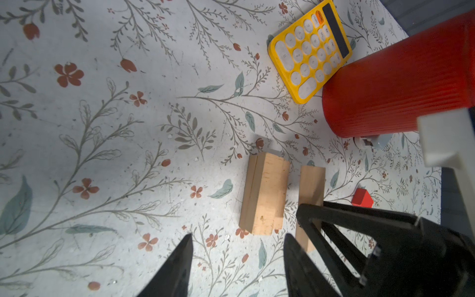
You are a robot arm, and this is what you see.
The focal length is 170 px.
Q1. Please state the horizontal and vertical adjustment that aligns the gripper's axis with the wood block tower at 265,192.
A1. 1.1 inches to the right / 0.9 inches down

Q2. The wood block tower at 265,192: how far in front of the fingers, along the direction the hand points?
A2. 2.7 inches

